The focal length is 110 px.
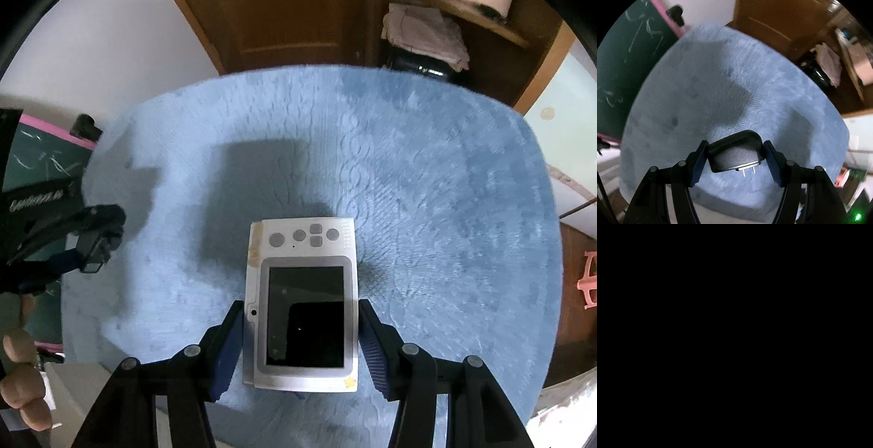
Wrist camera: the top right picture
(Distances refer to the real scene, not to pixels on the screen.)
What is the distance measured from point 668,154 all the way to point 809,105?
32.3 cm

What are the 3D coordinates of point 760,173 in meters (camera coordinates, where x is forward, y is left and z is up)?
(0.181, -0.050, -0.114)

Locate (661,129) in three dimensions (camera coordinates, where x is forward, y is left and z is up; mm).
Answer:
(167, 142, -29)

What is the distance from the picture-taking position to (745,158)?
93 mm

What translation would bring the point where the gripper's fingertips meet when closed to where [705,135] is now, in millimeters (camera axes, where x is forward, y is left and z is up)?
(46, 52, 0)

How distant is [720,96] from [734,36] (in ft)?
0.518

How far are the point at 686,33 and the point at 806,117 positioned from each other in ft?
1.191

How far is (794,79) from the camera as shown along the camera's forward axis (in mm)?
209

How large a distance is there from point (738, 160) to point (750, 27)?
1.335 meters

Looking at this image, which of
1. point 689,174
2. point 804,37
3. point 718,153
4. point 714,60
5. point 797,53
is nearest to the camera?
point 689,174

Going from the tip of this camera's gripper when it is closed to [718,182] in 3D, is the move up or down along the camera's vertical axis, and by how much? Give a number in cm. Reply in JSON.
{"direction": "down", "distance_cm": 9.4}

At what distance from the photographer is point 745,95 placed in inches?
7.53

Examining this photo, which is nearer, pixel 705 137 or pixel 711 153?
pixel 711 153

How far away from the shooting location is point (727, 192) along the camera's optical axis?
0.556 ft

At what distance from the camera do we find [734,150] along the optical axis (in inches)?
3.75

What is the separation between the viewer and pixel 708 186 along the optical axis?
16.7 centimetres

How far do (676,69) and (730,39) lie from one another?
0.453ft

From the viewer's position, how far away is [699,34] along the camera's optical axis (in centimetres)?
19.3

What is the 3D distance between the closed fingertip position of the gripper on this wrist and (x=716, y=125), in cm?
6.2

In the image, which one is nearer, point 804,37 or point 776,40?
point 804,37

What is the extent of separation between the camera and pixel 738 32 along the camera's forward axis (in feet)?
0.676

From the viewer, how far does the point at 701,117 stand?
17.9cm

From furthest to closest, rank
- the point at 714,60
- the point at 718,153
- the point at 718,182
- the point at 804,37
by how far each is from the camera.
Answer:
the point at 804,37 > the point at 714,60 > the point at 718,182 > the point at 718,153

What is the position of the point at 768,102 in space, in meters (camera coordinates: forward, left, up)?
(0.195, -0.064, 0.024)

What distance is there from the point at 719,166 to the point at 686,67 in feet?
0.630

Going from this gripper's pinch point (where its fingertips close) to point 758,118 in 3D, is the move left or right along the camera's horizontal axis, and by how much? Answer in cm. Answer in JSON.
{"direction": "right", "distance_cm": 4.2}

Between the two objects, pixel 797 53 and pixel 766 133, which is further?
pixel 797 53
